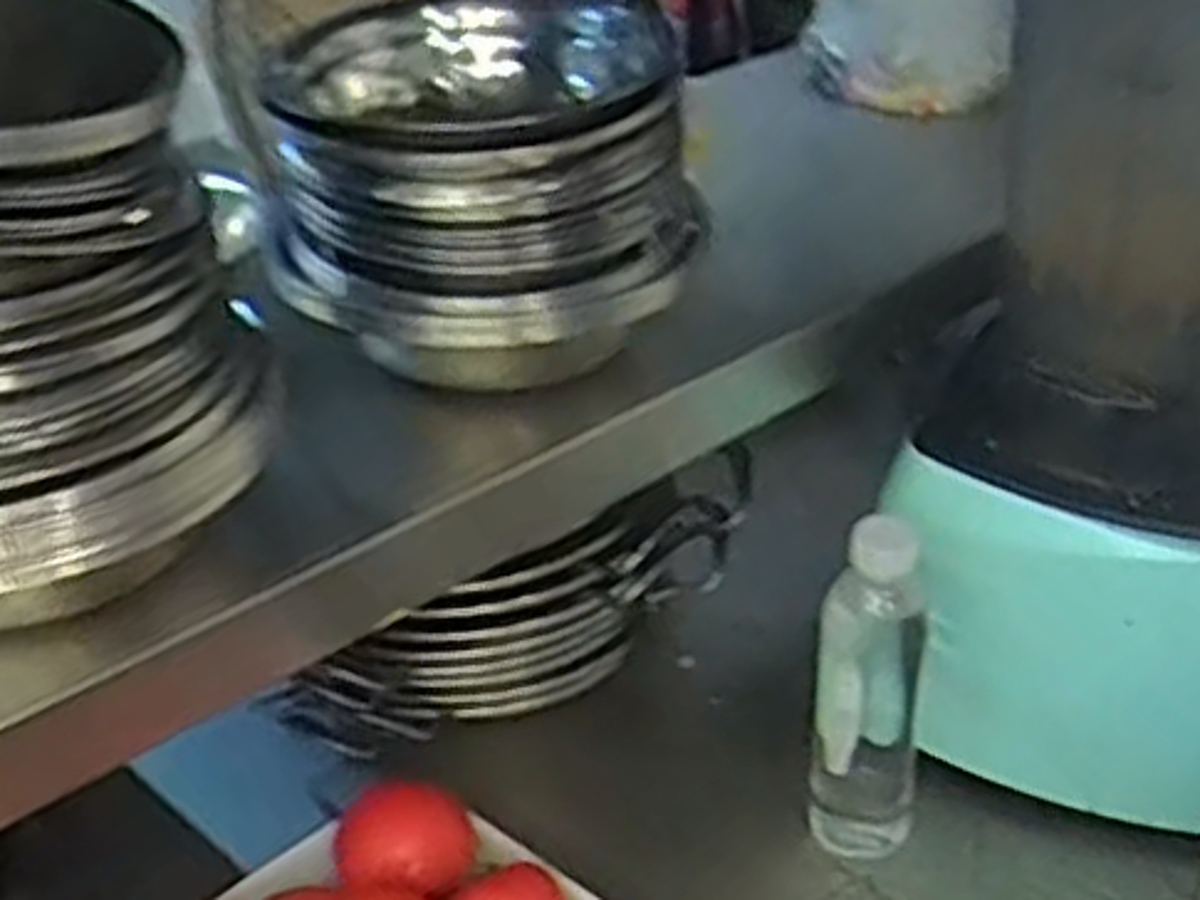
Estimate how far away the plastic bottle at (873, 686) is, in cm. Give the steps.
Opposite edges: (880, 513), (854, 862)
True span ≈ 19.2 cm
Span in the image = √((880 − 854)² + (862 − 513)²) = 350 px
Focal length ≈ 1490 px
Distance from the camera = focal length × true span ÷ span in the image = 1490 × 19.2 ÷ 350 = 81.7 cm
